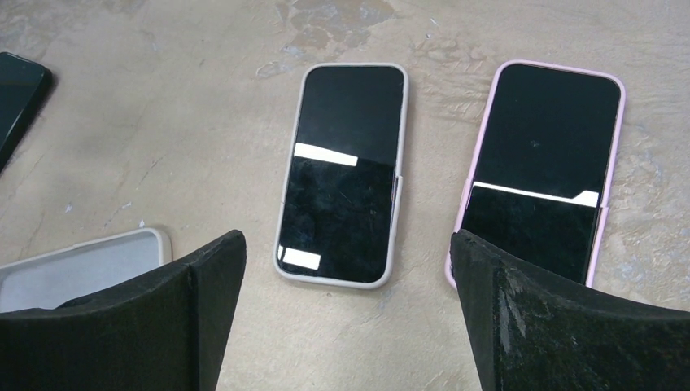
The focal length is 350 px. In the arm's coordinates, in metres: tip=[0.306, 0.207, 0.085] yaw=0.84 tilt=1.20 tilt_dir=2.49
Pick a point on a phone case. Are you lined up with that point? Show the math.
Phone case: at (317, 280)
Spot straight below the gripper: (372, 258)
Offset right in the picture ~ -0.033 m
Offset up in the picture ~ -0.012 m
Picture right, in the arm's axes = (cos(yaw), sin(yaw)) = (cos(0.84), sin(0.84)) = (0.667, 0.745)
Picture up, in the arm's axes = (-sin(yaw), cos(yaw)) = (-0.745, 0.667)
Move = offset right * picture right + offset up * picture up = -0.033 * (0.667, 0.745) + (-0.012) * (-0.745, 0.667) = (-0.013, -0.033) m
Goal = tip + move = (0.306, 0.207) + (-0.013, -0.033) = (0.293, 0.174) m
Length of the move = sqrt((-0.013)**2 + (-0.033)**2) = 0.035 m
Lined up (within 0.02 m)? 0.035 >= 0.02, so no
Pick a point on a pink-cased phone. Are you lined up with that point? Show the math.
Pink-cased phone: at (612, 77)
Spot straight below the gripper: (372, 258)
Offset right in the picture ~ 0.148 m
Offset up in the picture ~ 0.103 m
Picture right, in the arm's axes = (cos(yaw), sin(yaw)) = (cos(0.84), sin(0.84)) = (0.667, 0.745)
Picture up, in the arm's axes = (-sin(yaw), cos(yaw)) = (-0.745, 0.667)
Move = offset right * picture right + offset up * picture up = 0.148 * (0.667, 0.745) + 0.103 * (-0.745, 0.667) = (0.022, 0.179) m
Goal = tip + move = (0.306, 0.207) + (0.022, 0.179) = (0.328, 0.386) m
Length of the move = sqrt(0.022**2 + 0.179**2) = 0.180 m
Lined up (within 0.02 m)? 0.180 >= 0.02, so no
